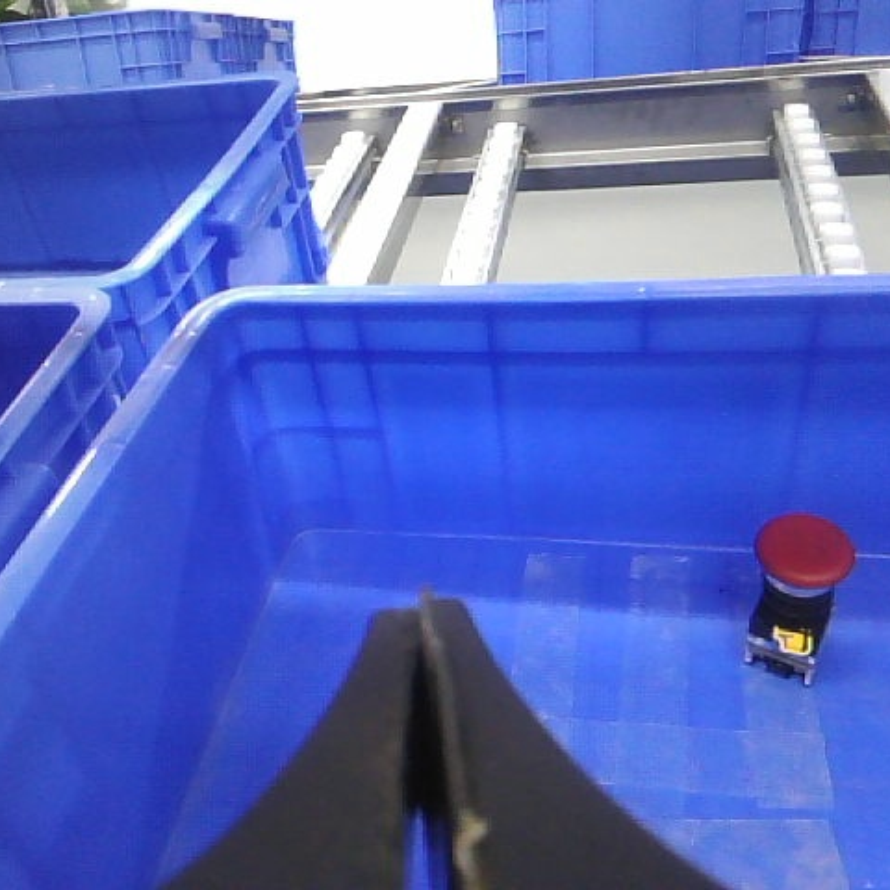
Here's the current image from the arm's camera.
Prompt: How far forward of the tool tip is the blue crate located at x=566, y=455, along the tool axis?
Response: 334 mm

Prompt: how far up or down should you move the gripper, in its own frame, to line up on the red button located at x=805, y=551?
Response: 116 mm down

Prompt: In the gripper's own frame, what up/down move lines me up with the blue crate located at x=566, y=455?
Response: 108 mm down

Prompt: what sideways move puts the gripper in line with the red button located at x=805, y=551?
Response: 165 mm right

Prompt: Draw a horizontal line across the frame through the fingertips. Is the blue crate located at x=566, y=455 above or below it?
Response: above

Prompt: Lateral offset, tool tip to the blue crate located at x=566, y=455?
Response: 78 mm right

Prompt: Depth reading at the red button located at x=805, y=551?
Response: 388 mm

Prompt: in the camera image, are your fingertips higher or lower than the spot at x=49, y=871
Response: higher

